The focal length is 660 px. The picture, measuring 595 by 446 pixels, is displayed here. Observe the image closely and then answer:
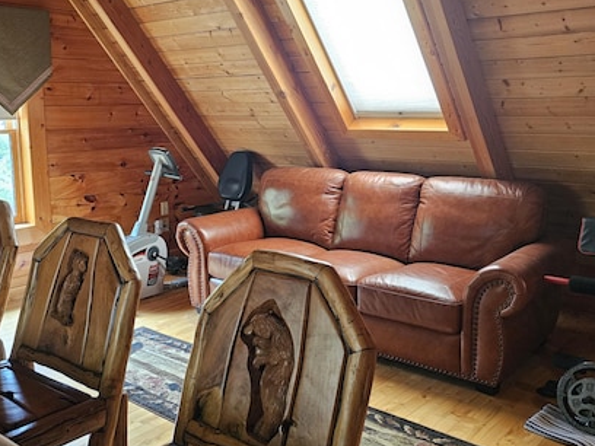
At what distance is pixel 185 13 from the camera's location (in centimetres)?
400

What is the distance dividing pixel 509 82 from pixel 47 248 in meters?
2.42

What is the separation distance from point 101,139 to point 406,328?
108 inches

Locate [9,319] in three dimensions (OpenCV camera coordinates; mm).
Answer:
(-1832, 615, 4133)

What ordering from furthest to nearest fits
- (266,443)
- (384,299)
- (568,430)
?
(384,299), (568,430), (266,443)

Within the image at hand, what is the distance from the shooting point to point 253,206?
16.6 ft

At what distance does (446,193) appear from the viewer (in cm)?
385

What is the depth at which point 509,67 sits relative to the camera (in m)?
3.25

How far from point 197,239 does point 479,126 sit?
6.08 ft

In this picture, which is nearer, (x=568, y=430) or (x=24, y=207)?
(x=568, y=430)

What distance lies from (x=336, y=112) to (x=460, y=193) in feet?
3.00

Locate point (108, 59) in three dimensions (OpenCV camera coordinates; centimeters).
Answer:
(-141, -122, 478)

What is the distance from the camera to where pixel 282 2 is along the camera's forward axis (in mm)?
3504

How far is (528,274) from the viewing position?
123 inches

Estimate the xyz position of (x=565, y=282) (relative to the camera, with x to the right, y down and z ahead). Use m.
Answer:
(1.22, 0.27, 3.06)

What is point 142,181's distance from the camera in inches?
203

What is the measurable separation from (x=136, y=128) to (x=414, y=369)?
2.86 meters

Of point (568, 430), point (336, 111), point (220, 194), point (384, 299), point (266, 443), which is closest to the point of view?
point (266, 443)

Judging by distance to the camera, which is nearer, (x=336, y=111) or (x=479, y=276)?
(x=479, y=276)

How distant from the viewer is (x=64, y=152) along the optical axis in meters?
4.62

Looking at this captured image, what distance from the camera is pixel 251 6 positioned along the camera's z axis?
3637 millimetres

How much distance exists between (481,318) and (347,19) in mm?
1771

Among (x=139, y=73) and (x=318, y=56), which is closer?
(x=318, y=56)
